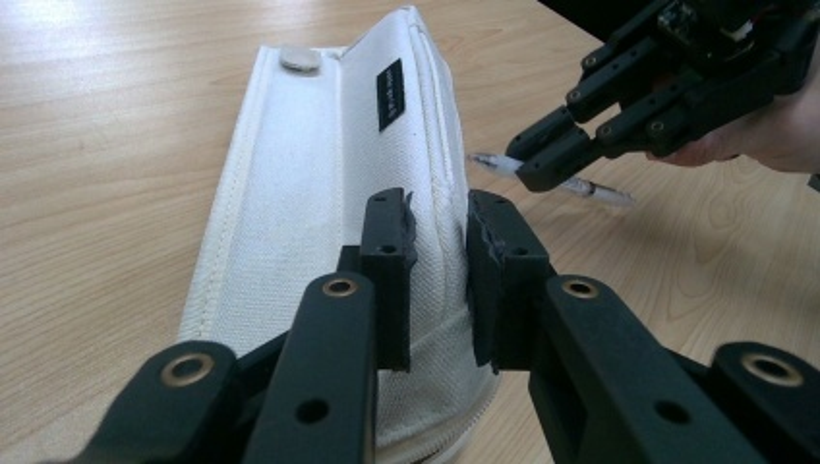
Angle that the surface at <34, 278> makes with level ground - 0°
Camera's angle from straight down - 43°
